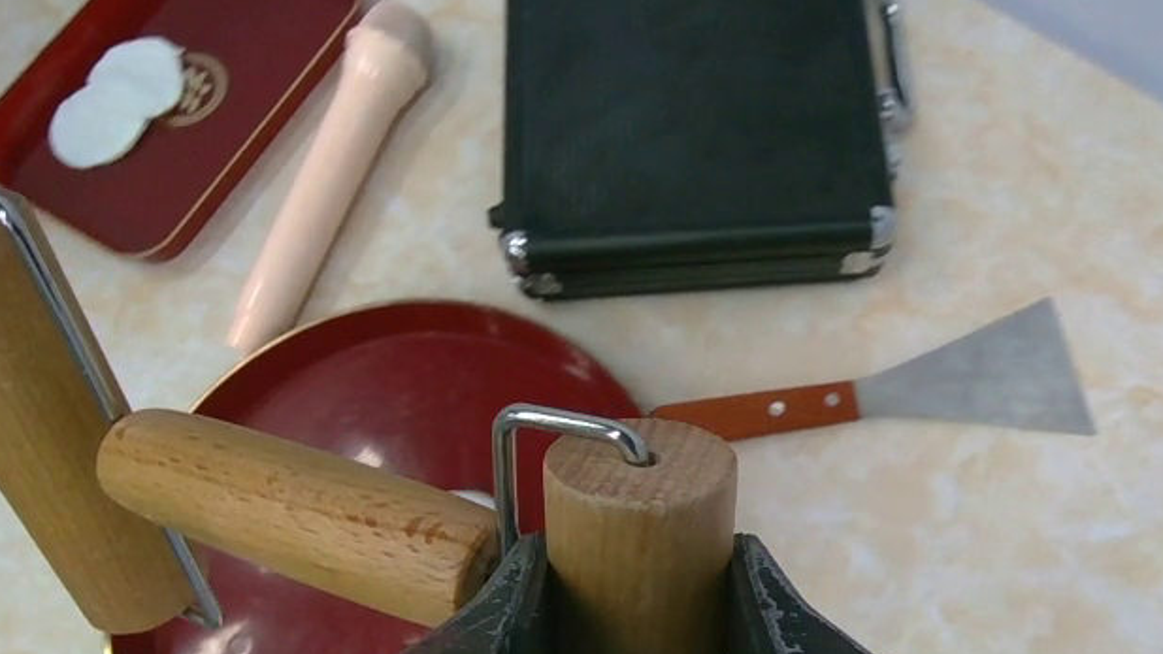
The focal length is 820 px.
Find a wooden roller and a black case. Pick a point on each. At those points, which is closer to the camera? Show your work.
Wooden roller: at (362, 532), depth: about 14.3 cm
Black case: at (702, 117), depth: about 43.3 cm
Depths: 14.3 < 43.3
Answer: wooden roller
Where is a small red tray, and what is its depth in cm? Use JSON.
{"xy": [257, 32], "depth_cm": 54.1}
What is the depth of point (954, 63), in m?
0.51
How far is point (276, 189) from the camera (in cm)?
50.9
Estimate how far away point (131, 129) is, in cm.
51.6
